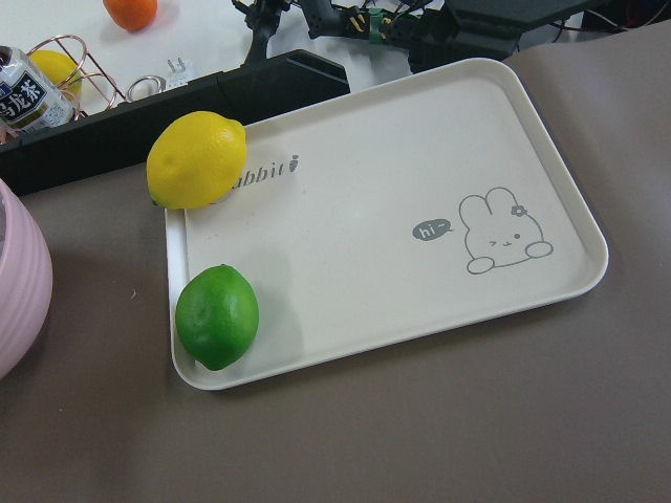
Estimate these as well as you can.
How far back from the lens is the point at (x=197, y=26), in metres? Roughly 0.680 m
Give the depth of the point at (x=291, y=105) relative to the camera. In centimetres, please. Roughly 44.5 cm
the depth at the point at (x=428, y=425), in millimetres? Roughly 308 mm
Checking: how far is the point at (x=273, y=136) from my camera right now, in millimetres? Roughly 433 mm
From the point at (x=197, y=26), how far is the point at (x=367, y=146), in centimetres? Roughly 41.5 cm
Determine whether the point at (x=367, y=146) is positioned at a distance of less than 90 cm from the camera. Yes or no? Yes
